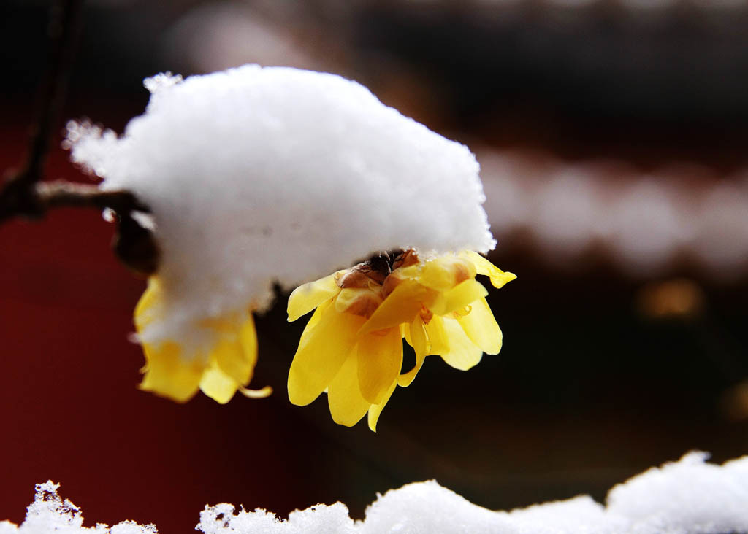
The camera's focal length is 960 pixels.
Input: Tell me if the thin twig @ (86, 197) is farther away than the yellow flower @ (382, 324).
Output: no
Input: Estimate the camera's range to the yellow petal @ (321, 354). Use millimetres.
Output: 119
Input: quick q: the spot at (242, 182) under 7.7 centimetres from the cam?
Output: no
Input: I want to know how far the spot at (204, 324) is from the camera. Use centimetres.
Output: 10.2
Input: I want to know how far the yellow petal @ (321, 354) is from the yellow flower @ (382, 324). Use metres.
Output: 0.009
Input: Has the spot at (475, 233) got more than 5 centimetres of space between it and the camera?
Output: yes
